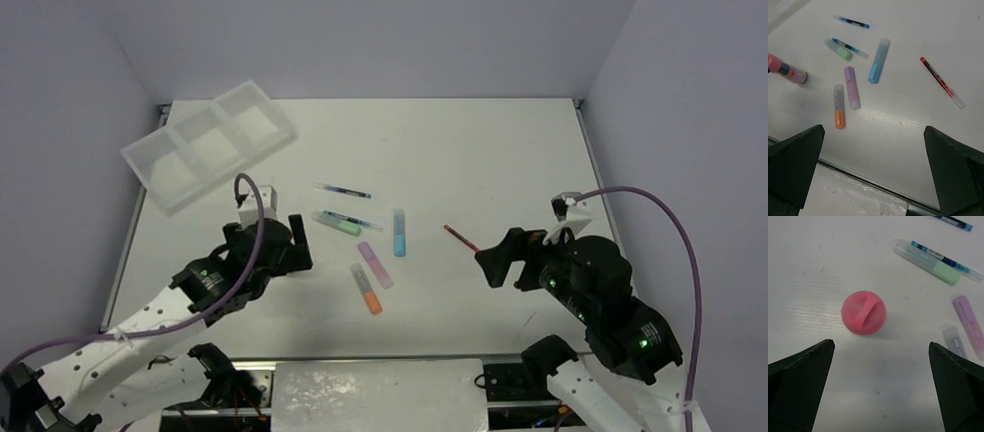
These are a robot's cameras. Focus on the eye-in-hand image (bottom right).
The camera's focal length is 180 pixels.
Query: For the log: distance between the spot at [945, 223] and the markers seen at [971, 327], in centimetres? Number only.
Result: 19.0
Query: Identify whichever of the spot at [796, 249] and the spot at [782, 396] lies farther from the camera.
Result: spot at [796, 249]
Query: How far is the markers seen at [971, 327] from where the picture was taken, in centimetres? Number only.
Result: 29.7
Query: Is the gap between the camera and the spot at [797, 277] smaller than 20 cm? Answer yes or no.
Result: No
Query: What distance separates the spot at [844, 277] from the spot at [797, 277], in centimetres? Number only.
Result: 7.0
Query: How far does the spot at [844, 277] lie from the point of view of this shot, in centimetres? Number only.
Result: 28.4
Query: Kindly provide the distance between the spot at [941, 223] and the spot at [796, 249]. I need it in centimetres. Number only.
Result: 24.7
